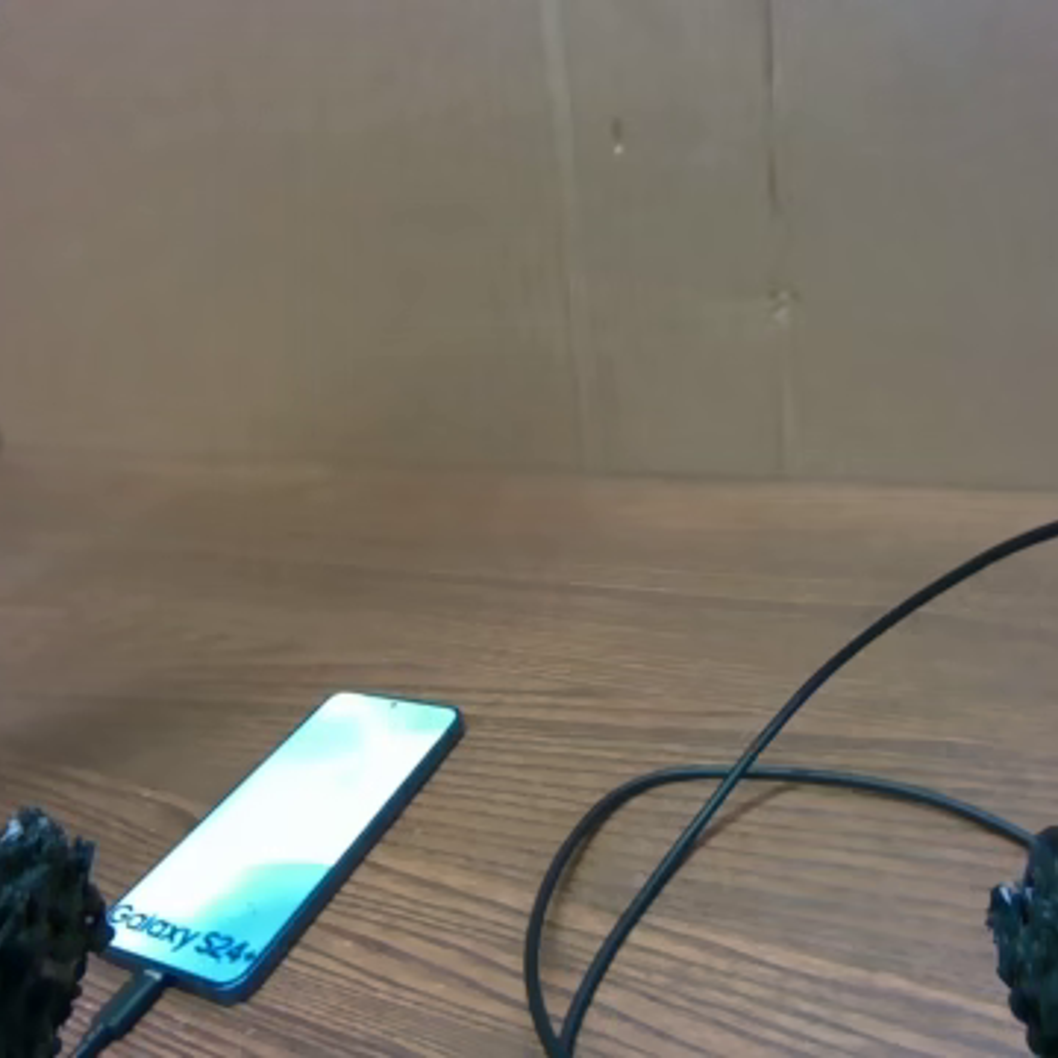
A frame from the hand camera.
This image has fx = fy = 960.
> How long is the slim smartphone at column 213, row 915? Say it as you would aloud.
Fifteen centimetres.
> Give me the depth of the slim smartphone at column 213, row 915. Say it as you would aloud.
Thirty-four centimetres.
